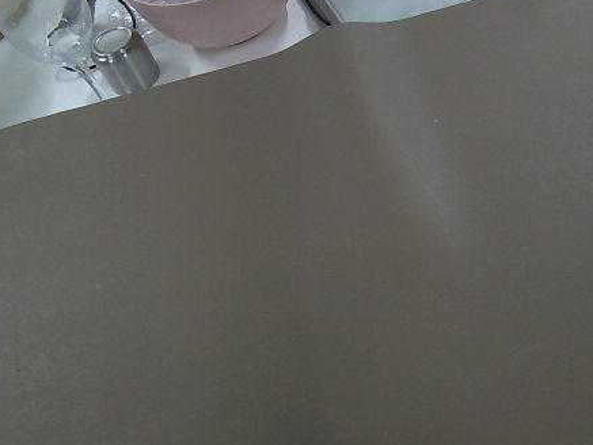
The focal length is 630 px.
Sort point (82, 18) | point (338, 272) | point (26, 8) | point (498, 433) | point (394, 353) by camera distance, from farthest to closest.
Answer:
point (82, 18)
point (26, 8)
point (338, 272)
point (394, 353)
point (498, 433)

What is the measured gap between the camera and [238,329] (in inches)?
15.28

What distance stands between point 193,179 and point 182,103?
0.268 feet

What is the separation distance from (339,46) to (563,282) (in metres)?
0.255

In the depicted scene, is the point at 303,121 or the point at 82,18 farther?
the point at 82,18

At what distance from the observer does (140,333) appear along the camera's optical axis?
0.405 metres

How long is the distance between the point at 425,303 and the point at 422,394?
0.055 m

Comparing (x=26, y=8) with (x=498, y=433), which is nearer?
(x=498, y=433)

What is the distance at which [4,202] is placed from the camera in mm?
504

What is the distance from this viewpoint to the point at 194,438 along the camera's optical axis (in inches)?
14.01

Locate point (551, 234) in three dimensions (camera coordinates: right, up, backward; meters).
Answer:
(0.152, -0.007, -0.368)

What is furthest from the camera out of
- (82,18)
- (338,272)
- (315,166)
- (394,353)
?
(82,18)

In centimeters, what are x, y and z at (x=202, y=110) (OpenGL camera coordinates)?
(-7.3, 8.7, -50.5)

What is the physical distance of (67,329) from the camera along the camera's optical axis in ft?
1.385

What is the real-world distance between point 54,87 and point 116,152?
11.34 inches

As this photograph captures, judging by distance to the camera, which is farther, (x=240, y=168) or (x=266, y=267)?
(x=240, y=168)

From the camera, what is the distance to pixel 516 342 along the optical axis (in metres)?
0.337

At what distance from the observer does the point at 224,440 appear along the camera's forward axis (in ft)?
1.150

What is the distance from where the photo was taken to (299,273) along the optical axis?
1.309 ft

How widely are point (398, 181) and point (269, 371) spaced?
15.1 cm

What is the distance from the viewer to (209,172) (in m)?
0.466

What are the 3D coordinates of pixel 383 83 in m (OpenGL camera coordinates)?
(0.065, 0.103, -0.471)

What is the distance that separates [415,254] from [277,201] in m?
0.106
